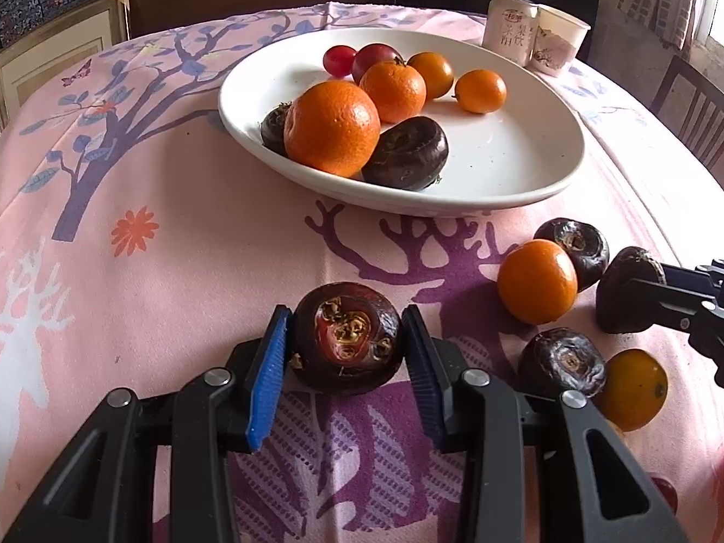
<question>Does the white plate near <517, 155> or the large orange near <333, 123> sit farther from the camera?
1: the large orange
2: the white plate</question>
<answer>2</answer>
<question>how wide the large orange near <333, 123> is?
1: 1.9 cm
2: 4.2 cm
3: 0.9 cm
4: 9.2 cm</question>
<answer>2</answer>
